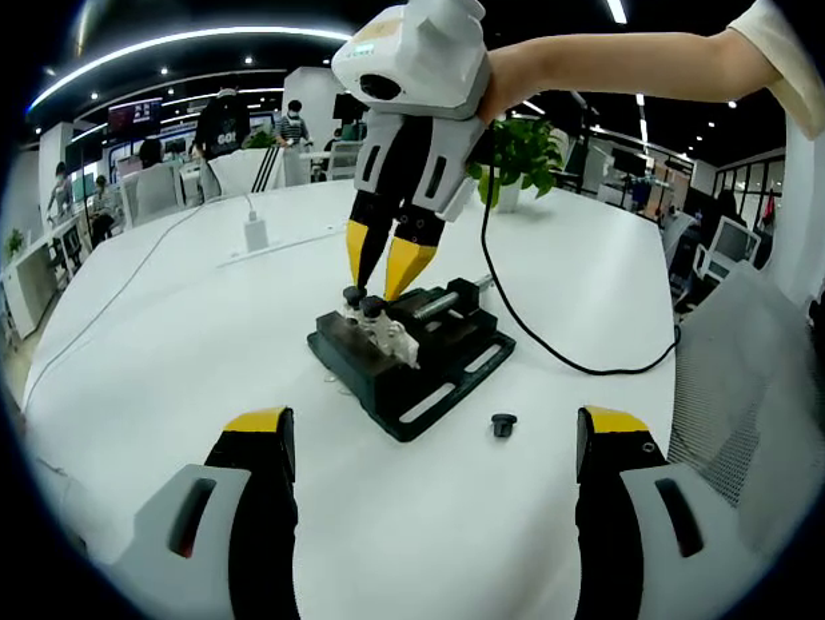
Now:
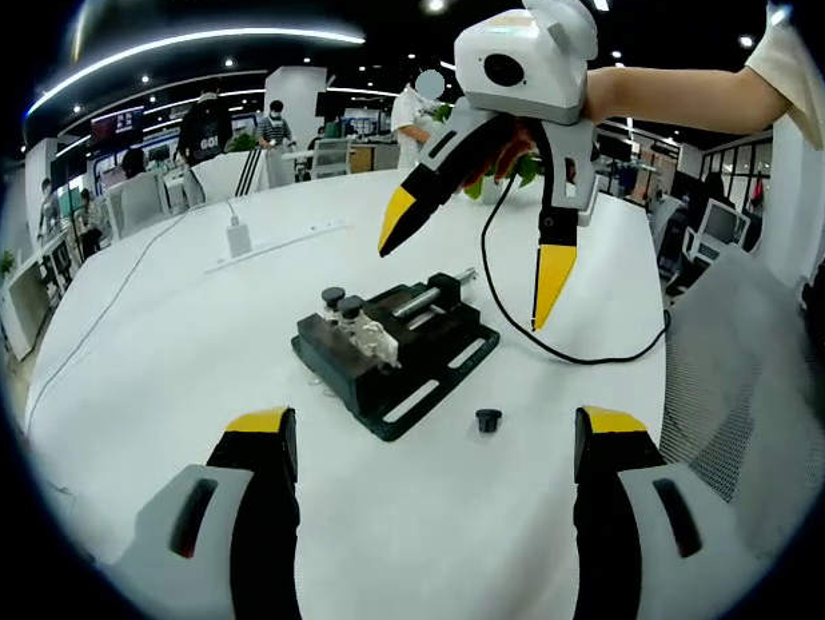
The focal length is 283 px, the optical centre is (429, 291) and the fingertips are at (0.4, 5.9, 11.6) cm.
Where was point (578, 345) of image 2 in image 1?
[590, 355]
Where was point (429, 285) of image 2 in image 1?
[448, 289]
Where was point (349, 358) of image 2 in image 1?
[368, 357]
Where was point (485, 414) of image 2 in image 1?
[500, 419]
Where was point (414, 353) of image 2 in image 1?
[431, 355]
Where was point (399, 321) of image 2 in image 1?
[419, 323]
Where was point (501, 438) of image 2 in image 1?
[515, 443]
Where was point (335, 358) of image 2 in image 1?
[354, 356]
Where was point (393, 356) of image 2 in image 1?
[412, 357]
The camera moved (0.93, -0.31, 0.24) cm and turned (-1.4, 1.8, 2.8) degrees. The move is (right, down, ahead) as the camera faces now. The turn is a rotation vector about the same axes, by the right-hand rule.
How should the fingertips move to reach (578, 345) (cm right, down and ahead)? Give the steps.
Match in image 1: (590, 355)
Lens distortion: too large to triangulate
Depth ≈ 26.8 cm
Right of the camera ≈ 15.9 cm
Down from the camera ≈ 5.8 cm
From the fingertips = (right, down, depth) − fingertips = (15.9, 5.8, 26.8) − (0.4, 5.9, 11.6) = (15.5, -0.1, 15.2) cm
Would closing now pinch that exact spot? no
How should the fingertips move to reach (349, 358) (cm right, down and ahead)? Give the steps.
Match in image 1: (368, 357)
Lens distortion: too large to triangulate
Depth ≈ 17.9 cm
Right of the camera ≈ -5.4 cm
Down from the camera ≈ 4.5 cm
From the fingertips = (right, down, depth) − fingertips = (-5.4, 4.5, 17.9) − (0.4, 5.9, 11.6) = (-5.8, -1.4, 6.3) cm
Would closing now pinch that exact spot? no
